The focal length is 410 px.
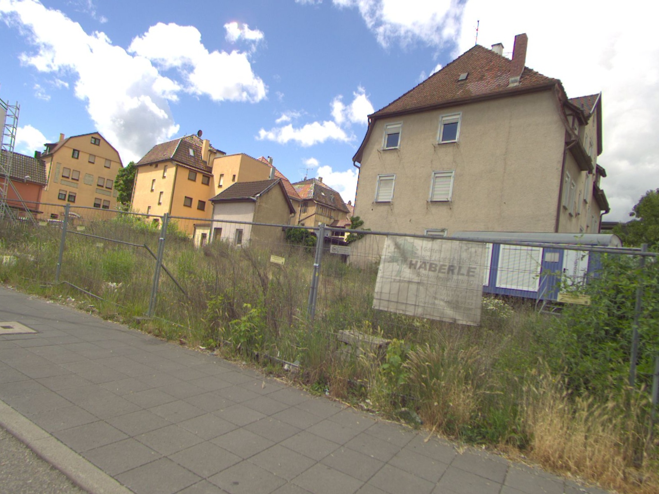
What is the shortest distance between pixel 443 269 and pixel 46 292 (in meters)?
8.20

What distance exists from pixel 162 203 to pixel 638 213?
47126 mm

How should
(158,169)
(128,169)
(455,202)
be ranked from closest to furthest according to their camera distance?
(455,202)
(158,169)
(128,169)

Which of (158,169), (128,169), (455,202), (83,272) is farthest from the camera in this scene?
(128,169)

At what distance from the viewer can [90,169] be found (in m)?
59.5

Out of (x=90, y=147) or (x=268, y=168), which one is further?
(x=90, y=147)

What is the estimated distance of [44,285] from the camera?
350 inches

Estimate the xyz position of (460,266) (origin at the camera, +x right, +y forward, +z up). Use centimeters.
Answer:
(143, 452, -20)

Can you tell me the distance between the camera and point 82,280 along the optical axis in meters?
8.87

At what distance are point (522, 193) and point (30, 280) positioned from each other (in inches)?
735

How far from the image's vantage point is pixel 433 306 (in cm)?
454

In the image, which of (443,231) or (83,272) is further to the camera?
(443,231)

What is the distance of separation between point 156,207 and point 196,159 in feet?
24.9

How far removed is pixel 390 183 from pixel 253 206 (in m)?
8.26

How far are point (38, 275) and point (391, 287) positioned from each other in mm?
8336

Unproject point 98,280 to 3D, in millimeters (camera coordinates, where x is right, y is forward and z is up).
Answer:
(-5052, 8609, -709)

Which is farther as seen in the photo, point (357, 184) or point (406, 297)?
point (357, 184)

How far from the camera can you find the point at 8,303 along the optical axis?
7.18 meters

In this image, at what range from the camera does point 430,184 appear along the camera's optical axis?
21799 mm

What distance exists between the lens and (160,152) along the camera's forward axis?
51.3m

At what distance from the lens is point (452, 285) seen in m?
4.55

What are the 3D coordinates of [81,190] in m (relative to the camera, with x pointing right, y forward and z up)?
(-36.82, 58.67, 8.03)

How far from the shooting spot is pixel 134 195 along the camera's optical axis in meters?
53.2
